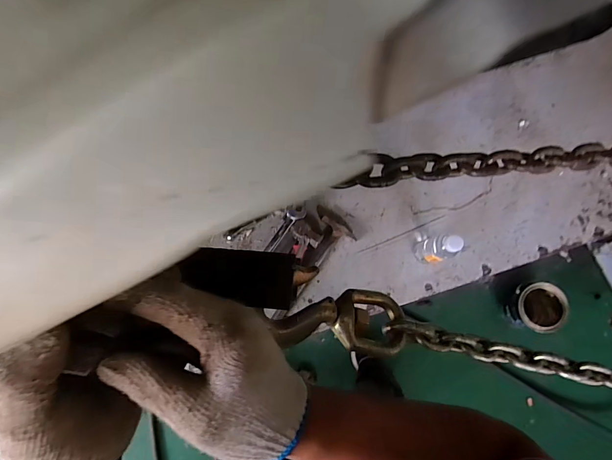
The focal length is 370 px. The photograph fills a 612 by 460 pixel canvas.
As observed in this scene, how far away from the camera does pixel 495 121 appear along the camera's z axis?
951 mm

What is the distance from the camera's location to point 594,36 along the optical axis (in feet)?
3.334

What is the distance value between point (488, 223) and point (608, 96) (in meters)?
0.501

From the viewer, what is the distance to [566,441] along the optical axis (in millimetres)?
1327

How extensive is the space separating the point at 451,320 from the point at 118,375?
1429 mm

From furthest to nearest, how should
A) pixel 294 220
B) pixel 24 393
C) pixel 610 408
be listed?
pixel 610 408 → pixel 294 220 → pixel 24 393

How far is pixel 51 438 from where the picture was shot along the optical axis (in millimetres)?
217

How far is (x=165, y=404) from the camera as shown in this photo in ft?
0.716

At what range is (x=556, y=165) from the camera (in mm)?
501

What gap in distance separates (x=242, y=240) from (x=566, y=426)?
4.349 ft

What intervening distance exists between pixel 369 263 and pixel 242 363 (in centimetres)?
69.7

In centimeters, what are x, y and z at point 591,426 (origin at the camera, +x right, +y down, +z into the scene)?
(98.6, 67.8, 128.7)

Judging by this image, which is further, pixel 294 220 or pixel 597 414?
pixel 597 414

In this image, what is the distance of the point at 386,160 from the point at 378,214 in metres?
0.505

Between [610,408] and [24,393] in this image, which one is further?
[610,408]

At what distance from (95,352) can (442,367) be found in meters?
1.400

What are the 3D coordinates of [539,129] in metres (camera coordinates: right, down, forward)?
(0.595, -0.256, 0.948)

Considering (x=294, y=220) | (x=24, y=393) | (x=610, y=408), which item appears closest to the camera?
(x=24, y=393)

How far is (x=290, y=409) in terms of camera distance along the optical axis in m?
0.247

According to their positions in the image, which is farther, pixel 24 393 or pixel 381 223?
pixel 381 223

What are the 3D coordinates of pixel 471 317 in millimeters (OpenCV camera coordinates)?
(628, 331, 1411)

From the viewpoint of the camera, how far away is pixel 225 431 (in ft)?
0.719

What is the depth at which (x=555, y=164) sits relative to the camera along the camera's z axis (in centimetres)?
50.2
